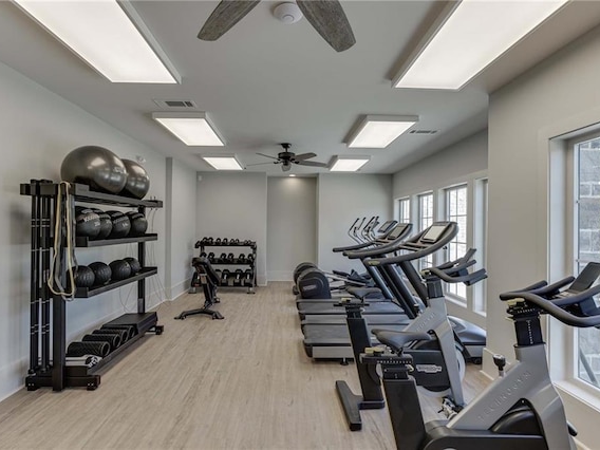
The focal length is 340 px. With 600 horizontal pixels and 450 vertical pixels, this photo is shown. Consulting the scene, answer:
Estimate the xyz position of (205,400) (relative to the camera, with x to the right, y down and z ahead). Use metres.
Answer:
(-0.77, 1.42, 2.71)

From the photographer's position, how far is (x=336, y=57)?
102 inches

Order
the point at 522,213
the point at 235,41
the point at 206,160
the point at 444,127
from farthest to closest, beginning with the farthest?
the point at 206,160, the point at 444,127, the point at 522,213, the point at 235,41

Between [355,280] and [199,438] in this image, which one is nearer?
[199,438]

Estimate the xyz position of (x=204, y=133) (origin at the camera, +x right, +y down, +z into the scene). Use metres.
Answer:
(-1.27, -1.21, 4.44)

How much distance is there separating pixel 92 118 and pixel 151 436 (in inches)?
137

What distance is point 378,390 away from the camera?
267cm

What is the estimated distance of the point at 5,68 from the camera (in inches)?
106

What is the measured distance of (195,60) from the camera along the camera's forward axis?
262 centimetres

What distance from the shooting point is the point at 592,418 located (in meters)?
2.15

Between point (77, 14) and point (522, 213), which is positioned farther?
point (522, 213)

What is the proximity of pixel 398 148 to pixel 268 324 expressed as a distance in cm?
342

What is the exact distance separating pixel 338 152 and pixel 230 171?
9.91 feet

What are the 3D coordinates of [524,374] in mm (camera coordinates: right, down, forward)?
(1087, 725, 1682)

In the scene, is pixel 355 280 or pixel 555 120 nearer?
pixel 555 120

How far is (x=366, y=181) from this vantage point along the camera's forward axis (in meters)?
8.25

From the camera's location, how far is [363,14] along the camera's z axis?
2.08 meters

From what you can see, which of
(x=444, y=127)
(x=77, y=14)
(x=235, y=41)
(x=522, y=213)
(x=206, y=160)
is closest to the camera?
(x=77, y=14)

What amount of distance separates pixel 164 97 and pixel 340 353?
3.16 meters

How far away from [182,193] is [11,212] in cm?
411

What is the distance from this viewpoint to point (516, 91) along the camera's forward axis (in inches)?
115

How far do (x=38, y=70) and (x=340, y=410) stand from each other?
12.1ft

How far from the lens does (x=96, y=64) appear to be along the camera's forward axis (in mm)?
2585
